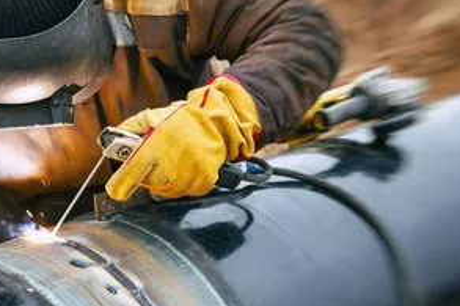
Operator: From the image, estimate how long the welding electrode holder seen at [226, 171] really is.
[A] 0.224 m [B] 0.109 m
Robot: [A] 0.224 m
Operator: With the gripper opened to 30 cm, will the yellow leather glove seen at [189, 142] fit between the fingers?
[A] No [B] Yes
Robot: [B] Yes
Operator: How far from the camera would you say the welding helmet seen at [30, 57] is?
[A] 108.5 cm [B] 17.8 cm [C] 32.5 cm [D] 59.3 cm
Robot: [A] 108.5 cm
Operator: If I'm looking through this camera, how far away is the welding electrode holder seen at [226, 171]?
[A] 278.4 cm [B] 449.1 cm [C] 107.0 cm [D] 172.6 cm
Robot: [C] 107.0 cm
